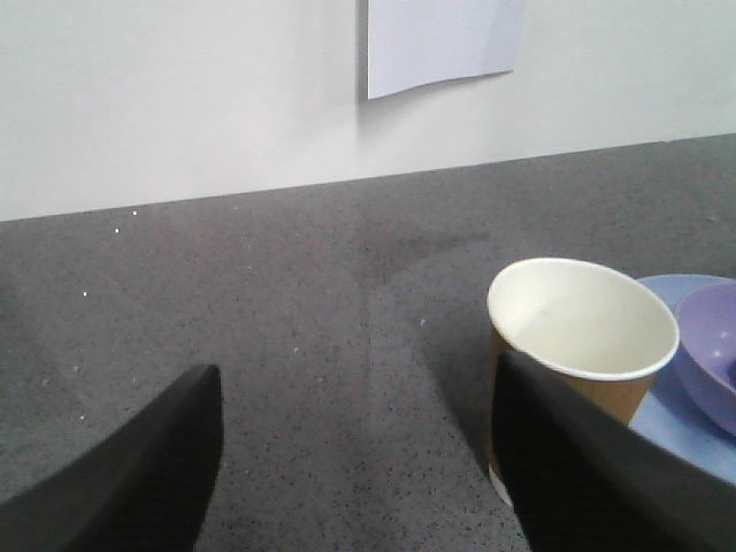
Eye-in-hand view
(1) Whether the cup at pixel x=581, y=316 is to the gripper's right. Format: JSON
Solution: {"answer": true}
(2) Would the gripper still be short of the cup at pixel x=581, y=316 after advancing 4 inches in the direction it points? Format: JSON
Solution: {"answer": true}
